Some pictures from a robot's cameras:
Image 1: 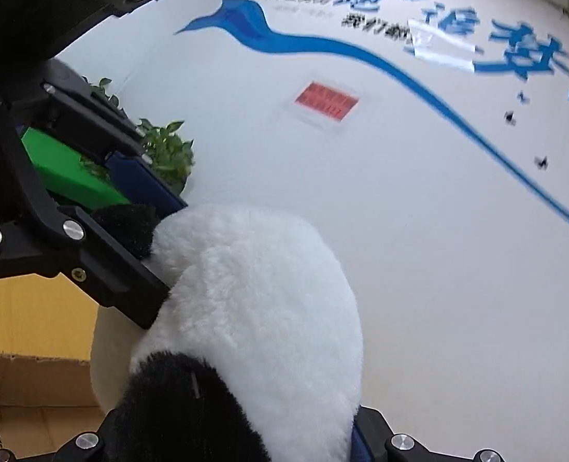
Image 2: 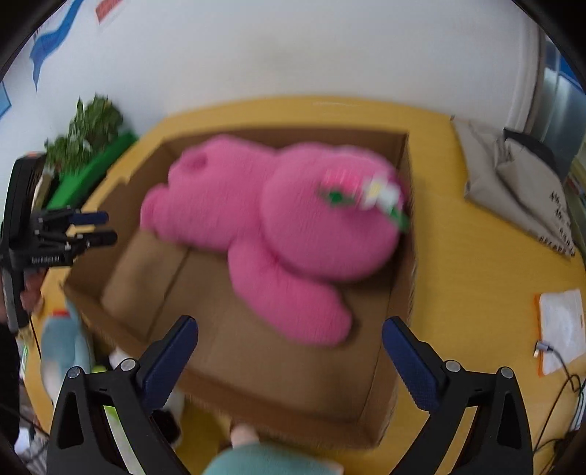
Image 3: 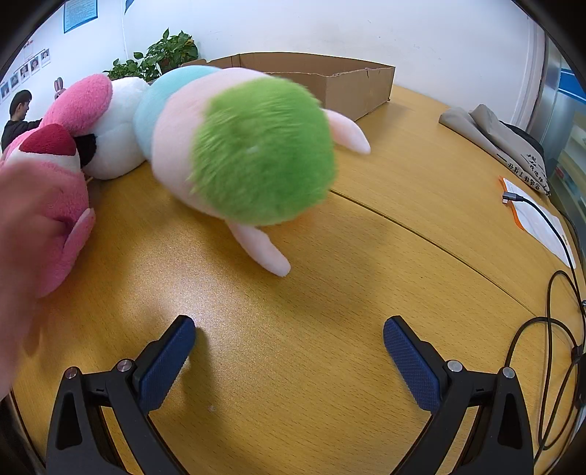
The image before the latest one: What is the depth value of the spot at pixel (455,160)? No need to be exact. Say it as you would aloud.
twelve inches
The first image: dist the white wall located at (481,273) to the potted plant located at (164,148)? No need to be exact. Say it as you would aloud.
forty-three inches
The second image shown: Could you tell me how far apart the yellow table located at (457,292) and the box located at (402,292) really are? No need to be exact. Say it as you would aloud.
four inches
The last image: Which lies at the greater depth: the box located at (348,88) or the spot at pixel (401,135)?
the spot at pixel (401,135)
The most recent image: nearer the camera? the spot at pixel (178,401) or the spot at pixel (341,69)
the spot at pixel (178,401)
